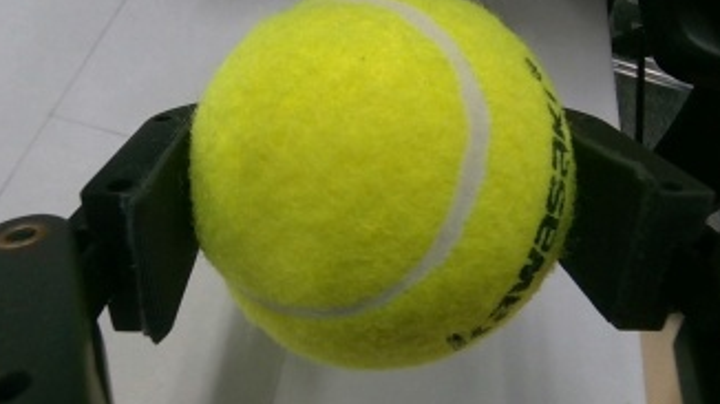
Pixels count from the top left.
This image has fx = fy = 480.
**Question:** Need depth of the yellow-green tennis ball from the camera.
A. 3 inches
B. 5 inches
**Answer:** A

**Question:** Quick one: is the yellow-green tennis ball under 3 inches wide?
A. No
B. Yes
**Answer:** B

